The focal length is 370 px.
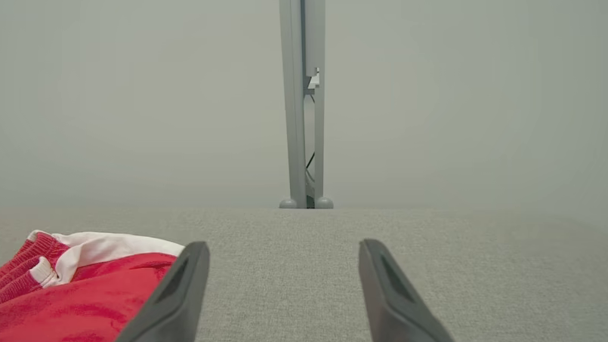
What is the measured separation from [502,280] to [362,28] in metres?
0.48

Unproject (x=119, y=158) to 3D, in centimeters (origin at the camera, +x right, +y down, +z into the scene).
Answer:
(-39.1, -2.6, 77.4)

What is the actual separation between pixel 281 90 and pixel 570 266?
0.53 m

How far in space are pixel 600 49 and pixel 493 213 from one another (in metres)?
0.40

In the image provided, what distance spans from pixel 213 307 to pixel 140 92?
55.1 centimetres

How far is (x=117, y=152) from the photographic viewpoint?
76.9cm

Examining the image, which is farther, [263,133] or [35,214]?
[263,133]

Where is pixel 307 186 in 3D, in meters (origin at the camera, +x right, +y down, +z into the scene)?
(0.006, 0.035, 0.816)

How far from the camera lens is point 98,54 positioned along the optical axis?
2.289ft

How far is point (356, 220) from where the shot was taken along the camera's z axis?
463mm

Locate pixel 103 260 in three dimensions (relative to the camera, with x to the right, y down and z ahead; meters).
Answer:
(-0.185, 0.081, 0.323)

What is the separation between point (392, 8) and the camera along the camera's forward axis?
2.174ft

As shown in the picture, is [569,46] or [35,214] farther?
[569,46]

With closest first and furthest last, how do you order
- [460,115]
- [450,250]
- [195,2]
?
[450,250] → [195,2] → [460,115]

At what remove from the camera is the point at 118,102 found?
731 mm

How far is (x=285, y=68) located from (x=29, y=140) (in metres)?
0.56

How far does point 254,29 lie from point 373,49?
8.25 inches

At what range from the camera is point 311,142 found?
77.1 centimetres

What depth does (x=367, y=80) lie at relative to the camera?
27.95 inches

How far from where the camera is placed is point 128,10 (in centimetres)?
66.9

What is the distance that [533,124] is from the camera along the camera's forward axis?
72.2 centimetres

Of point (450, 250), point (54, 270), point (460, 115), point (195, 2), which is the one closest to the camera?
point (54, 270)
